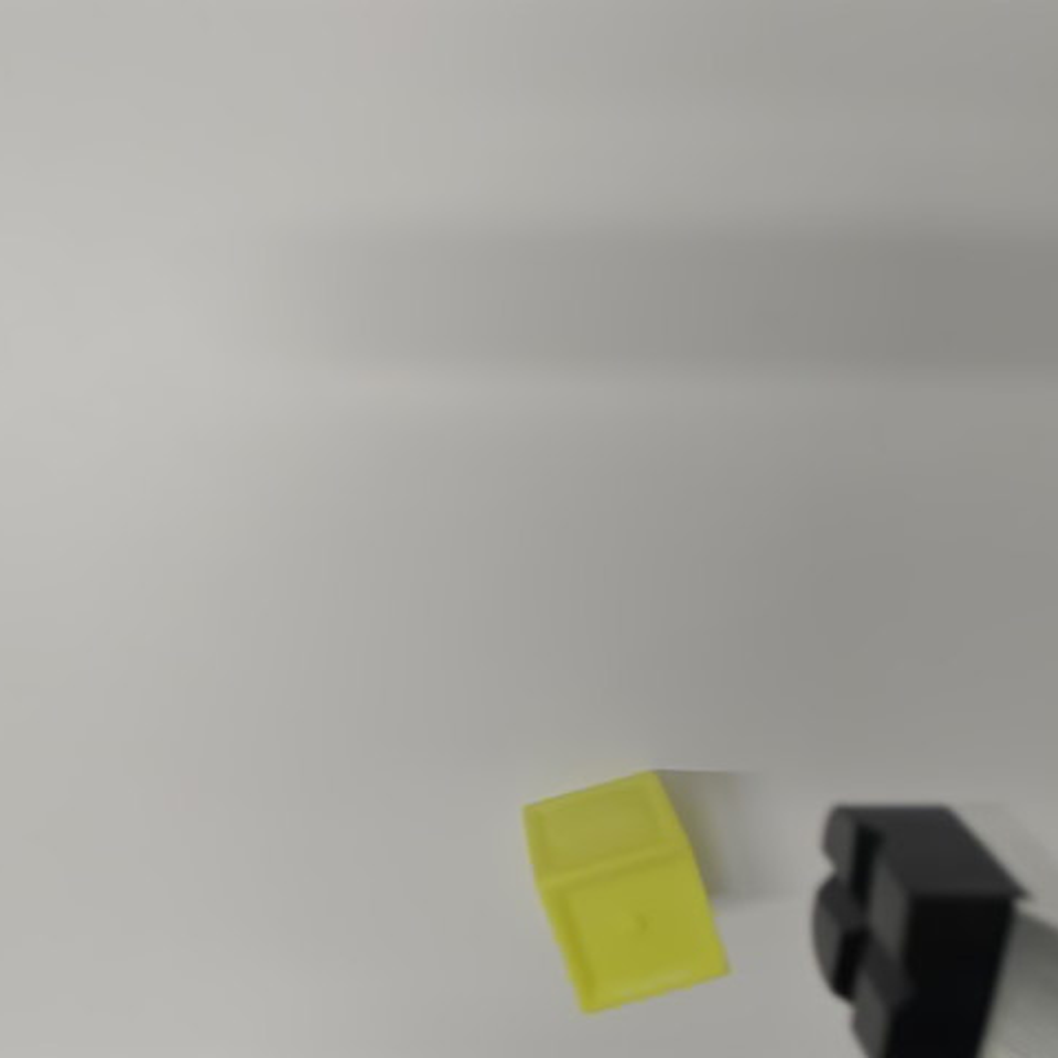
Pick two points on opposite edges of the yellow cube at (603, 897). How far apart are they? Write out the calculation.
True span ≈ 5.3 cm
Edges: (550, 915), (698, 866)
Span in pixels = √((698 - 550)² + (915 - 866)²) = 156 px
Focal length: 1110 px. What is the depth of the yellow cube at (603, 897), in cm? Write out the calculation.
Distance from the camera = focal length · true span / span in pixels = 1110 · 5.3 / 156 = 37.7 cm
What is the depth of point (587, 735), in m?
0.427
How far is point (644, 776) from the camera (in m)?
0.426
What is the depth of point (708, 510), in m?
0.407
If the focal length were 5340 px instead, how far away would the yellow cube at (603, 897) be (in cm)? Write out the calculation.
Distance from the camera = focal length · true span / span in pixels = 5340 · 5.3 / 156 = 181.4 cm
